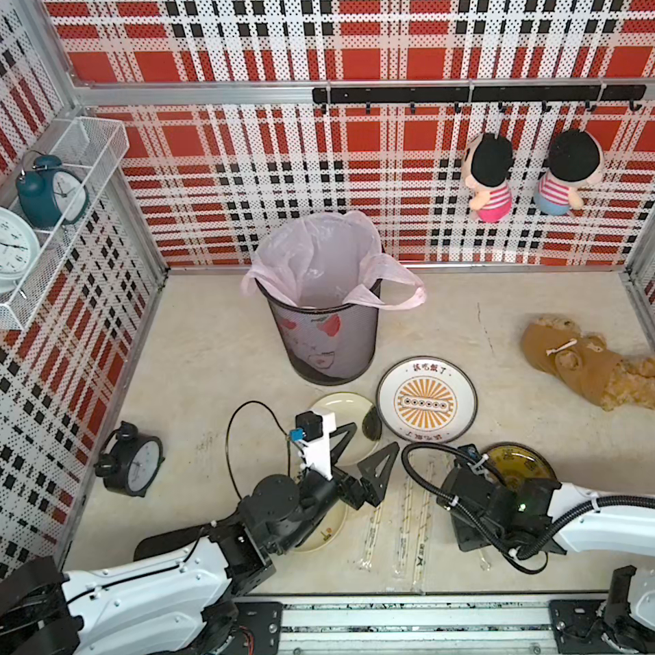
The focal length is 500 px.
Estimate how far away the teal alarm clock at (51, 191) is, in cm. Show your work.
True size ≈ 11.7 cm
Opposite edges: (51, 153), (51, 229)
Apparent size = 229 − 153 = 76 px
Depth = focal length × true size / apparent size = 500 × 11.7 / 76 = 77.0 cm
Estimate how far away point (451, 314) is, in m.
1.167
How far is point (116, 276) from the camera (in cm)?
109.8
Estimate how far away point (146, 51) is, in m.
0.871
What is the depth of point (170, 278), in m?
1.238
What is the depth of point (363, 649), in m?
0.743
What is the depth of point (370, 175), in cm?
109.3
